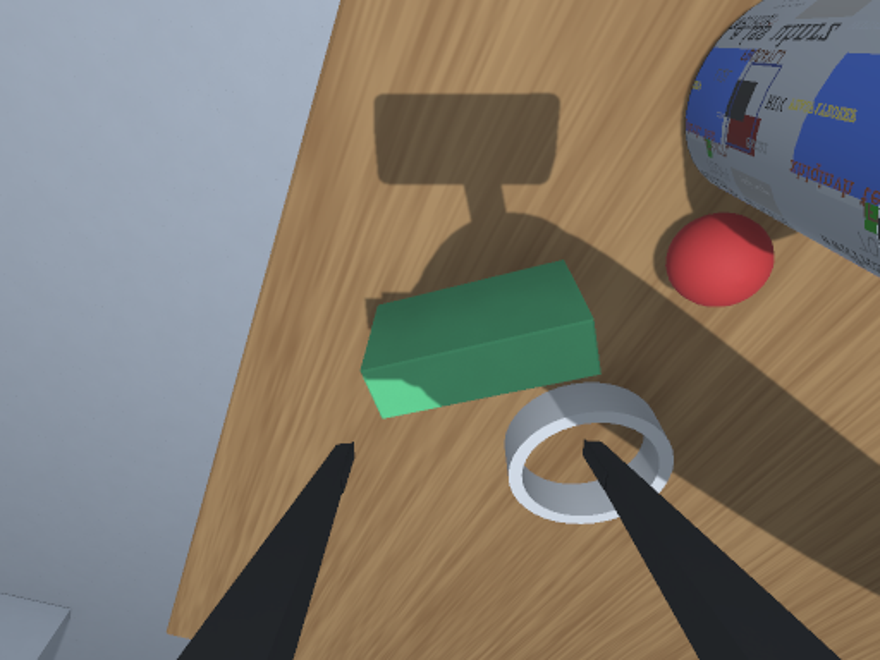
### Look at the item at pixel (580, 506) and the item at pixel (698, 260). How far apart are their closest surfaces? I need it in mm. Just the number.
67

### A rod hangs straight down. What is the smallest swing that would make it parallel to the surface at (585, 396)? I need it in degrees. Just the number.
0

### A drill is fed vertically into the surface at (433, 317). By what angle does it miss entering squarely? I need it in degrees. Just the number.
90

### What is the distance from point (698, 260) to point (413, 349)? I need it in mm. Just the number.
120

